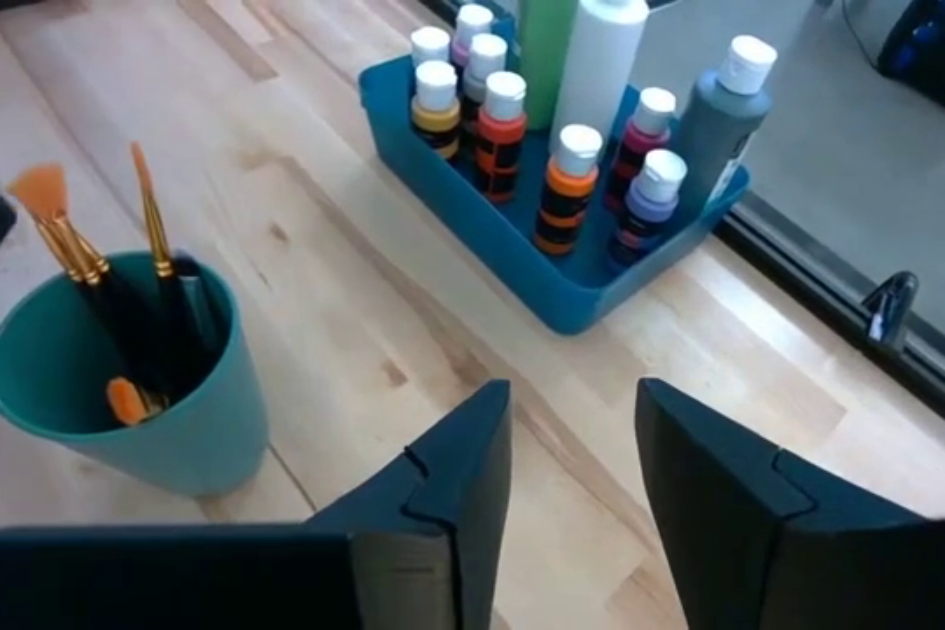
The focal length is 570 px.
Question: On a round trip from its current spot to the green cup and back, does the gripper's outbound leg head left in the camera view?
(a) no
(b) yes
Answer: (b) yes

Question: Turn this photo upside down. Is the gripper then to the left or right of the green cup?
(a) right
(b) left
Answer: (b) left

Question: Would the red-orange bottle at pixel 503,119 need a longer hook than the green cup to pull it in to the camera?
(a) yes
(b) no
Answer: (a) yes

